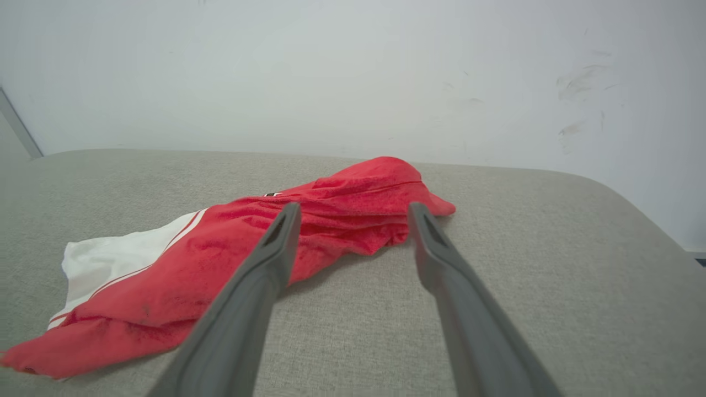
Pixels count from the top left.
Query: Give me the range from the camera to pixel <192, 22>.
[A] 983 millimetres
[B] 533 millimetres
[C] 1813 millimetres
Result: [B] 533 millimetres
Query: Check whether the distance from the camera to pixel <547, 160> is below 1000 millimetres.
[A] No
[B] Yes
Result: [B] Yes
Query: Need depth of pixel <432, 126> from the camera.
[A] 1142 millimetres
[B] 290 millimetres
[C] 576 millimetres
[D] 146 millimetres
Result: [C] 576 millimetres
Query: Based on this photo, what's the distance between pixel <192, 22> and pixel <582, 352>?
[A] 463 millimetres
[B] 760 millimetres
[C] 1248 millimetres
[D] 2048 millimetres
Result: [B] 760 millimetres
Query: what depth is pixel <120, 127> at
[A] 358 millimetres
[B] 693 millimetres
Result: [B] 693 millimetres
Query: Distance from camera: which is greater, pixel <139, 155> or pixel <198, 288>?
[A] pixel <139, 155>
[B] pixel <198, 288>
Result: [A] pixel <139, 155>
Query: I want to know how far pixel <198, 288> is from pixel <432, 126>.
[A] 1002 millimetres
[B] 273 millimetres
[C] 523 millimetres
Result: [C] 523 millimetres
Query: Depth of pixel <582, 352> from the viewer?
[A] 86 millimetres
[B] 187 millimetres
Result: [B] 187 millimetres
